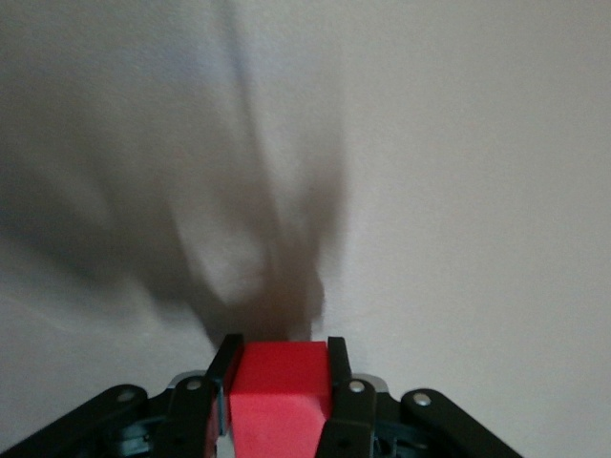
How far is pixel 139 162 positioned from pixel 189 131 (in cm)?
2.1

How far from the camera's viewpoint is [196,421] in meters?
0.093

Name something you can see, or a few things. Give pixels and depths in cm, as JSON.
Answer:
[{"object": "red cube", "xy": [277, 392], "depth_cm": 12.7}]

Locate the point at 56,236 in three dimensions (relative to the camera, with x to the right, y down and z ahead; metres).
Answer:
(-0.094, 0.001, 0.136)

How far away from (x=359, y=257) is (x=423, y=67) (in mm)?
82

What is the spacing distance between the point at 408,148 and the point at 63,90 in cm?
12.6

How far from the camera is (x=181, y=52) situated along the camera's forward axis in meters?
0.121

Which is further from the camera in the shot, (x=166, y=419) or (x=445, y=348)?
(x=445, y=348)

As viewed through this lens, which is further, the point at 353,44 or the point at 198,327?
the point at 198,327

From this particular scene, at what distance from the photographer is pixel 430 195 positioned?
164 mm

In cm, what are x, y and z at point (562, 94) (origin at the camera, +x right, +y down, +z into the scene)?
(10.9, -5.9, 15.6)

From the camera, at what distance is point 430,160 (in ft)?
0.517

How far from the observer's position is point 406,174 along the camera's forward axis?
0.518 feet

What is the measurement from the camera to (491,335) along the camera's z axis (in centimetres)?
20.7

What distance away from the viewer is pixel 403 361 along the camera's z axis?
0.659 ft

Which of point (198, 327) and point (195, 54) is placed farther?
point (198, 327)

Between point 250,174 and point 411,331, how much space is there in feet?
0.389

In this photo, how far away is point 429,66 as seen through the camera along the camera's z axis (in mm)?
141
